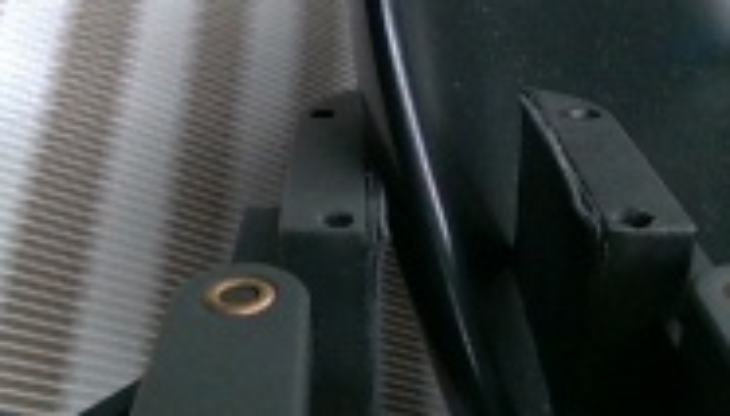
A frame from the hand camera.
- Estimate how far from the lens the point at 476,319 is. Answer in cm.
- 8.3 cm
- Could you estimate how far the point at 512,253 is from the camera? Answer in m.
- 0.105 m
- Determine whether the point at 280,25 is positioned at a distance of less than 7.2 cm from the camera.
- No
